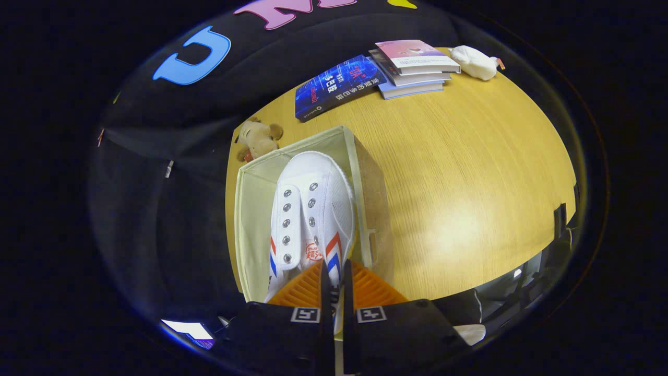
The brown plush toy located at (258,138) — depth?
43.3 cm
What's the camera's distance to the blue book located at (336,86)?
34.7 cm
What distance separates the white canvas shoe located at (308,209) from the round wooden table located at (469,172)?
28.4 cm
Which has the lower depth value, the white canvas shoe located at (308,209) or the round wooden table located at (469,172)?
the white canvas shoe
How far off is the spot at (280,95) from whoever took this picture?
61.5 cm
Check if the open beige storage box located at (248,209) is closer to camera than the spot at (214,281).
yes
Depth to the spot at (301,174), please.
16.9 cm
